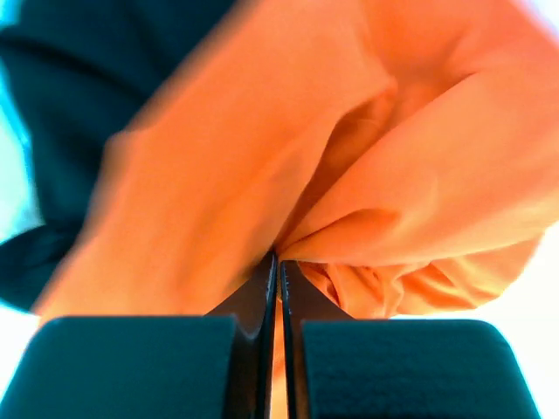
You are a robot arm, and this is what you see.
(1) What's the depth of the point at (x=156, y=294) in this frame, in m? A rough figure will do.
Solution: 0.15 m
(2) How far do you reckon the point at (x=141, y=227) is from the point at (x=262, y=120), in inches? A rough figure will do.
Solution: 3 in
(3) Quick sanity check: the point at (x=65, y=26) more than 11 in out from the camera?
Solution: no
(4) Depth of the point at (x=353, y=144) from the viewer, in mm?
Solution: 149 mm
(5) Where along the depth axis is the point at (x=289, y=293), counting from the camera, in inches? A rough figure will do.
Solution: 4 in
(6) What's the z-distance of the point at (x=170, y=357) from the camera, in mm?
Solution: 32 mm
